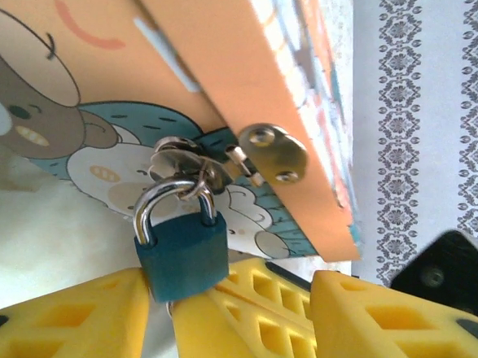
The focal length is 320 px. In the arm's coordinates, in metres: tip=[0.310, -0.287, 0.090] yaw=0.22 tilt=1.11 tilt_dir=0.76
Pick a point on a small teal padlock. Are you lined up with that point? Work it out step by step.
Small teal padlock: pixel (181, 251)
Where the gripper would land, going straight down: (75, 254)
Error right in the picture: about -0.017 m (measured in the arm's xy plane; from this camera angle, the point appears right of the landing spot)
Error up in the picture: about 0.013 m
Picture right, in the arm's axes = (cos(yaw), sin(yaw)) = (cos(0.22), sin(0.22)) = (0.976, 0.218)
Picture up, in the arm's axes = (-sin(yaw), cos(yaw)) = (-0.218, 0.976)
Move = error right * picture right + error up * picture up = -0.017 * (0.976, 0.218) + 0.013 * (-0.218, 0.976) = (-0.019, 0.009) m
New position = tip + move = (0.310, -0.287) + (-0.019, 0.009) = (0.291, -0.278) m
Length of the move = sqrt((-0.019)^2 + 0.009^2) = 0.021 m
Lined up (within 0.02 m)? 0.021 >= 0.02, so no
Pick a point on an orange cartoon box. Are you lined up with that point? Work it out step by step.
Orange cartoon box: pixel (98, 64)
Where the gripper would land, going straight down: (75, 254)
Error right in the picture: about -0.041 m (measured in the arm's xy plane; from this camera angle, the point appears right of the landing spot)
Error up in the picture: about 0.054 m
Picture right, in the arm's axes = (cos(yaw), sin(yaw)) = (cos(0.22), sin(0.22)) = (0.976, 0.218)
Picture up, in the arm's axes = (-sin(yaw), cos(yaw)) = (-0.218, 0.976)
Move = error right * picture right + error up * picture up = -0.041 * (0.976, 0.218) + 0.054 * (-0.218, 0.976) = (-0.052, 0.044) m
New position = tip + move = (0.310, -0.287) + (-0.052, 0.044) = (0.258, -0.243) m
Length of the move = sqrt((-0.052)^2 + 0.044^2) = 0.068 m
Lined up (within 0.02 m)? 0.068 >= 0.02, so no
